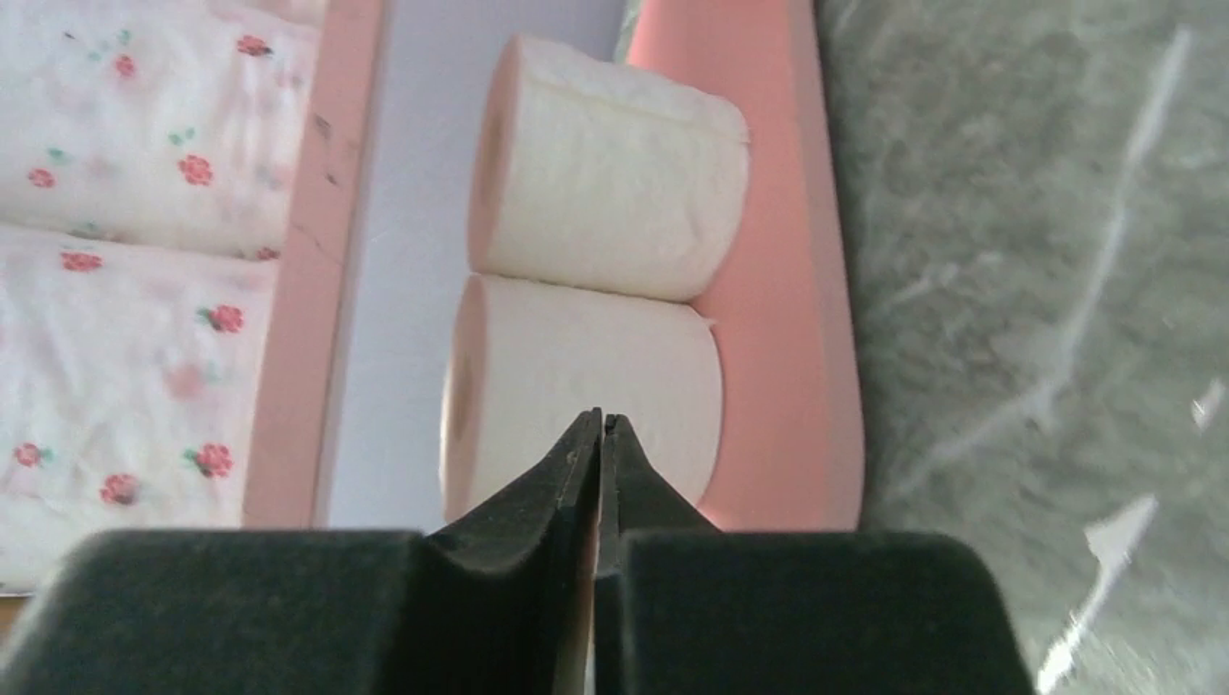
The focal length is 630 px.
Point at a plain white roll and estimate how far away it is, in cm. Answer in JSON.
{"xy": [607, 191], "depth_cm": 24.7}
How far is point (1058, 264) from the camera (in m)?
0.172
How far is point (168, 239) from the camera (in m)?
0.207
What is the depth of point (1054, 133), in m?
0.176
